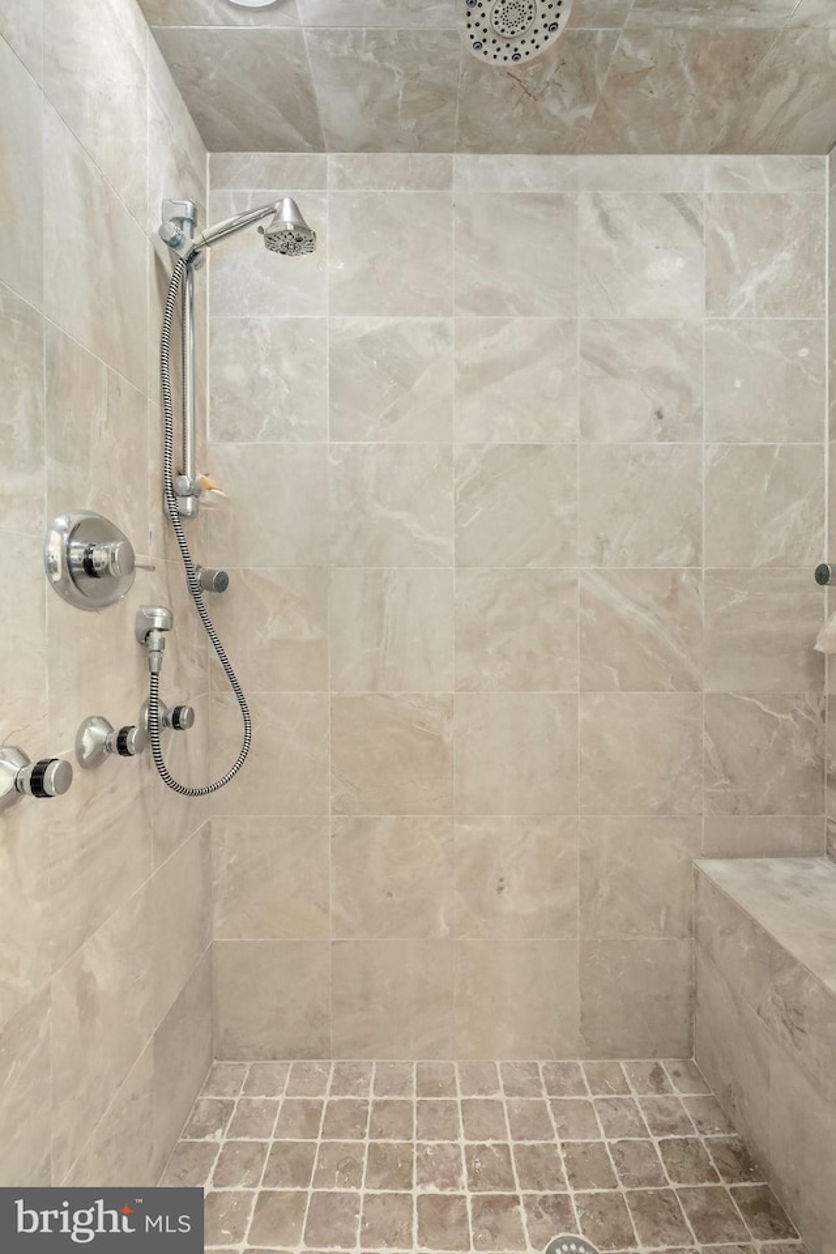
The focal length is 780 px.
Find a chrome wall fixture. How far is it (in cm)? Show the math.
Position in the image: (88, 561)
Opposite edges: (60, 515), (115, 602)
Apparent size = sqrt((115 - 60)^2 + (602 - 515)^2) = 103 px
Real size ≈ 17.2 cm
Depth = focal length * real size / apparent size = 780 * 17.2 / 103 = 130.3 cm
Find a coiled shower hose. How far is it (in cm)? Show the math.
Position in the image: (191, 575)
Opposite edges: (179, 257), (203, 794)
Apparent size = sqrt((203 - 179)^2 + (794 - 257)^2) = 538 px
Real size ≈ 114.7 cm
Depth = focal length * real size / apparent size = 780 * 114.7 / 538 = 166.3 cm
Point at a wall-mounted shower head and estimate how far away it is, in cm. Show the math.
Position in the image: (274, 233)
Opposite edges: (160, 229), (310, 229)
Apparent size = 310 - 160 = 150 px
Real size ≈ 31.9 cm
Depth = focal length * real size / apparent size = 780 * 31.9 / 150 = 165.9 cm
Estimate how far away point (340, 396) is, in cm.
199.1
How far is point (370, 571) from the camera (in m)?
2.008
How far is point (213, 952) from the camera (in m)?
2.028
